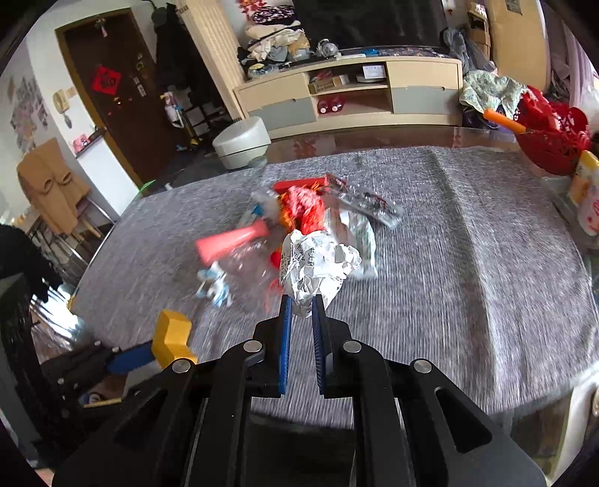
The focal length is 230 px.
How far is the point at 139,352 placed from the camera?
0.136 m

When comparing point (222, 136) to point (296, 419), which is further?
point (222, 136)

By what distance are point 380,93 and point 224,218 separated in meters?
1.577

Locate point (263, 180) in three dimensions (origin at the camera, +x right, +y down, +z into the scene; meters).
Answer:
(-0.064, -0.120, 0.400)

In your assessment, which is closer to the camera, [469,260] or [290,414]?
[290,414]

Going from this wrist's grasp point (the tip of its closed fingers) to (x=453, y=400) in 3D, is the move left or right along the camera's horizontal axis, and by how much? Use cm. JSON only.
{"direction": "right", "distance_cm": 4.6}

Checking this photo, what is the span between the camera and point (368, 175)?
33.2 centimetres

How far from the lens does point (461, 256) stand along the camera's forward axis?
0.662 feet

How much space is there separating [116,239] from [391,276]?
0.645m

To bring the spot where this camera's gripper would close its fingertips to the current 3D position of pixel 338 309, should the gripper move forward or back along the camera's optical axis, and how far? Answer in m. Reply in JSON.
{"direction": "forward", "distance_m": 0.084}

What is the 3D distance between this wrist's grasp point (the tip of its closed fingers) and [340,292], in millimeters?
104

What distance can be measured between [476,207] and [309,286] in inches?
10.38

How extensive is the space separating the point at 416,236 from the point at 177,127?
2424 millimetres

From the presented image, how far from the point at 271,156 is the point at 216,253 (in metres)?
0.290

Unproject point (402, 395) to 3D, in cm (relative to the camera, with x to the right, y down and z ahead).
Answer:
(3.5, 5.1, 6.1)

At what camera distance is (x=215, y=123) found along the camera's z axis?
1.816m

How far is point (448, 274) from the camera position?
7.79 inches

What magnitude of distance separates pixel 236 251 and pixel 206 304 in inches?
2.99

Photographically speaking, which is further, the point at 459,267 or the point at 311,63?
the point at 311,63

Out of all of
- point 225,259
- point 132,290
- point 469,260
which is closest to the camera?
point 469,260

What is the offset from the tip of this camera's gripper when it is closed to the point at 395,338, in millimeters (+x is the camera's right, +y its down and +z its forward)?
(83, 44, 49)

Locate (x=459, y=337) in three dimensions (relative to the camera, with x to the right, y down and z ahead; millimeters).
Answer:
(142, 80, 156)

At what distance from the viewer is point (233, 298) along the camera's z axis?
0.254 metres

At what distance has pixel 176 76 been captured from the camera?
1.427 metres

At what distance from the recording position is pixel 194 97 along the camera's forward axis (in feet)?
5.286

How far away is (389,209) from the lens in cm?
26.4

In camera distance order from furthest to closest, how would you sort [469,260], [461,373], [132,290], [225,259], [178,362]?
[132,290] → [225,259] → [469,260] → [461,373] → [178,362]
